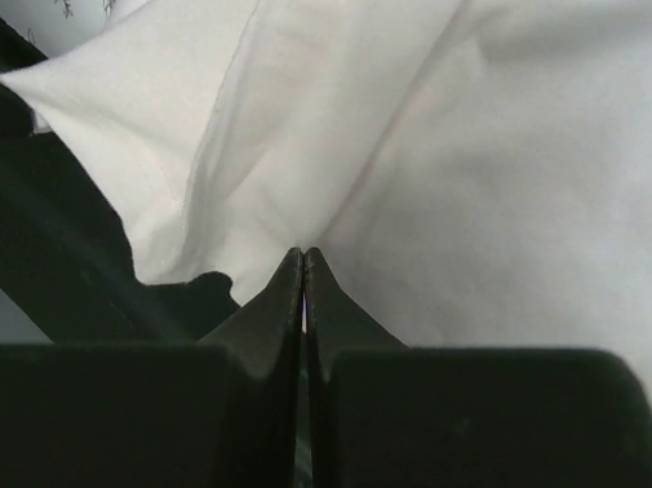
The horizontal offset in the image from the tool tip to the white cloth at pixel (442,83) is 34 millimeters right.
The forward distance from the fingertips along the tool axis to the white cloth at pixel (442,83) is 20 millimeters.
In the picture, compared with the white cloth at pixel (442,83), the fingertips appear lower.
